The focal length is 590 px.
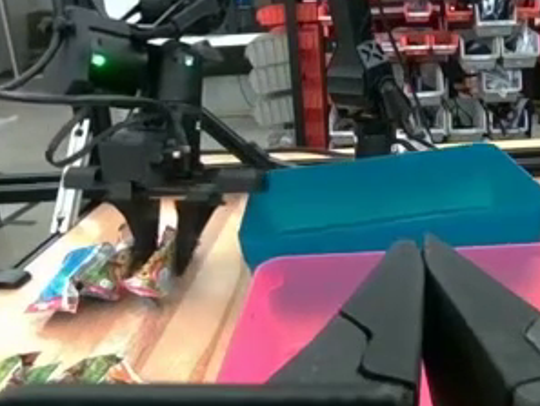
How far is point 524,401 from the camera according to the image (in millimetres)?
52

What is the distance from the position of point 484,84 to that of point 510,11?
0.295m

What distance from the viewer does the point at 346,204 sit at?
614 mm

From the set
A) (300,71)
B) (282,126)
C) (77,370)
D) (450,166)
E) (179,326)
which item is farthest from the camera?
(282,126)

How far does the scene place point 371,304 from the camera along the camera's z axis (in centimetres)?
7.6

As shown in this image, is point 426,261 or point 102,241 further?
point 102,241

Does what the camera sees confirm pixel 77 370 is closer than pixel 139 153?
Yes

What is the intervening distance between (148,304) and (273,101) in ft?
7.903

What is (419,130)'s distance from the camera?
2.505 feet

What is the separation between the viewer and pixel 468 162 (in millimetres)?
597

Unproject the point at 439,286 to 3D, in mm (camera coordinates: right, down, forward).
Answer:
(24, 12, 81)

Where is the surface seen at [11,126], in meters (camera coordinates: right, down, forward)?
(-1.667, -0.509, 4.096)

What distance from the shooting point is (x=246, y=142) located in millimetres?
778

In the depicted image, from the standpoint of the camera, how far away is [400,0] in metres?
2.191

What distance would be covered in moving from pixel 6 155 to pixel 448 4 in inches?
105.93

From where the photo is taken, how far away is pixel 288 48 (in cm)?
270.2

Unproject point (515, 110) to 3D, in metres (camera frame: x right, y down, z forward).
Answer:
(0.989, -0.372, 2.240)

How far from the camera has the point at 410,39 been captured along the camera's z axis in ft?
7.266

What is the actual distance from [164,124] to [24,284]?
0.205 metres

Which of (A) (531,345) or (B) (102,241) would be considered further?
(B) (102,241)

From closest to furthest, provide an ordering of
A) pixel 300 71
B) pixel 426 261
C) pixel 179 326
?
pixel 426 261
pixel 179 326
pixel 300 71

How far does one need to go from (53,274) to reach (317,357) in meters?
0.583

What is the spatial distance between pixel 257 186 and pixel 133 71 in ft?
0.489
